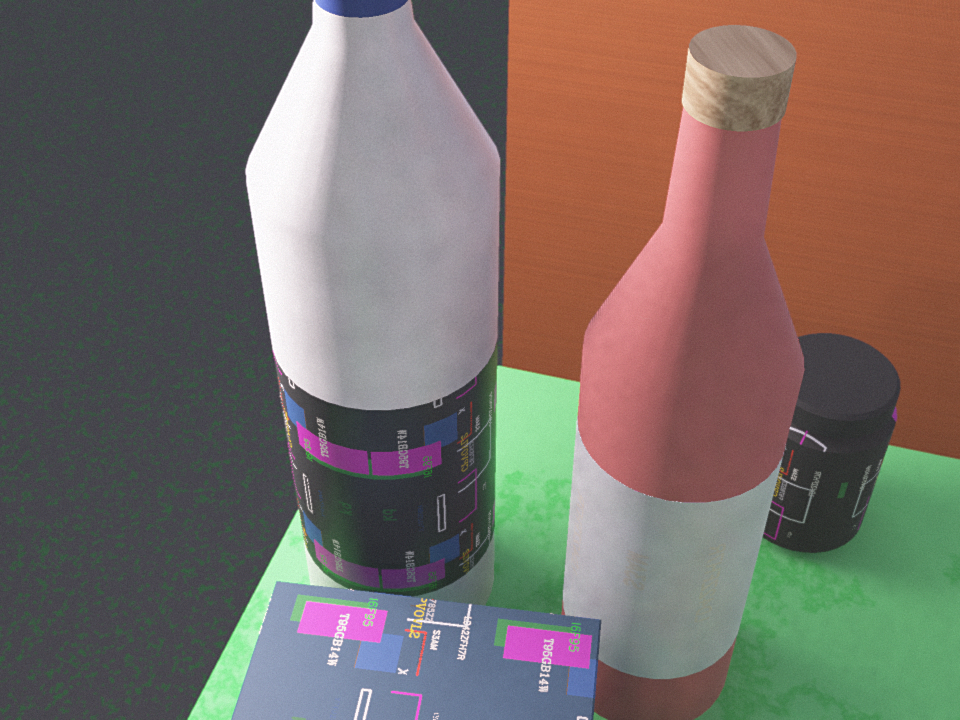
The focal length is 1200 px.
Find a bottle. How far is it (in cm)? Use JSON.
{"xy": [687, 401], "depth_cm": 38.6}
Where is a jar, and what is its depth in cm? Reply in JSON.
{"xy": [833, 444], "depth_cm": 53.0}
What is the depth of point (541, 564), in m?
0.580
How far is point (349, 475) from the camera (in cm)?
46.7
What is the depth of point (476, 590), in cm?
54.4
